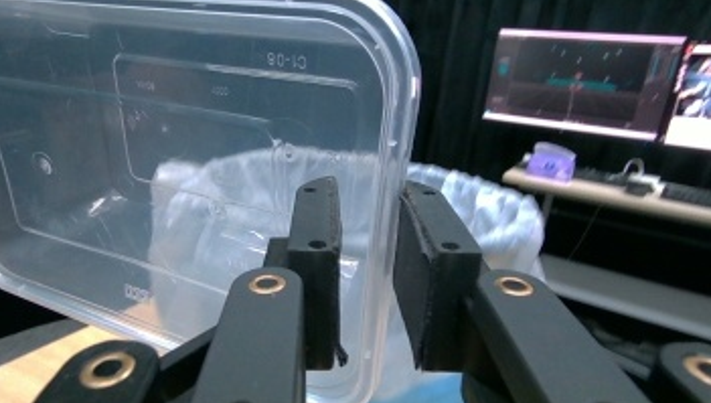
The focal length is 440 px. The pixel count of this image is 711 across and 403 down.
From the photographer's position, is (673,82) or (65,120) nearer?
(65,120)

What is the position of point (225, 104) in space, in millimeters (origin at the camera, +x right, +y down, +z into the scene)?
(-44, -33, 148)

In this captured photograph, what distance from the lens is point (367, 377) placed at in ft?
0.435

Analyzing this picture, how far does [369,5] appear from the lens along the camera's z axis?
0.090 meters

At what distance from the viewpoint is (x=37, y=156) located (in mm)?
171

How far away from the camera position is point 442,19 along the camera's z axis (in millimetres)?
2159

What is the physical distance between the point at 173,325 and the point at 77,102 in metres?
0.096

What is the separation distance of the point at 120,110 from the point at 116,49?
0.080 ft

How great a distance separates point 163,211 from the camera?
0.563 feet

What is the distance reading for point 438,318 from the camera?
0.078 m

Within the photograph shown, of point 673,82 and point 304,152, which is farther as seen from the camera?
point 673,82

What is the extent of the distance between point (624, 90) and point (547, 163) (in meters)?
0.452

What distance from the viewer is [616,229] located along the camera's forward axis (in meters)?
1.817

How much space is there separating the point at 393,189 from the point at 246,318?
5.0 centimetres

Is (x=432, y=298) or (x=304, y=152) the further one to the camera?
(x=304, y=152)

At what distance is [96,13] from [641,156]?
2.035 m

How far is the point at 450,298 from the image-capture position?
0.253 feet

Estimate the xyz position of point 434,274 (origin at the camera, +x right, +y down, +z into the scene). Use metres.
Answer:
(0.013, 0.012, 0.076)

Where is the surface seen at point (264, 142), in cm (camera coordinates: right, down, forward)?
(-3.2, -2.0, 15.1)

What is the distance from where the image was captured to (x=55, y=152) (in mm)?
170

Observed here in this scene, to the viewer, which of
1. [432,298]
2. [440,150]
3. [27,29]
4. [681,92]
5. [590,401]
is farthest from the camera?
[440,150]

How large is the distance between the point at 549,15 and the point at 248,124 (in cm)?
212.2

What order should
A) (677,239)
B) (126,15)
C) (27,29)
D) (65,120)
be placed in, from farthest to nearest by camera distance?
(677,239), (65,120), (27,29), (126,15)
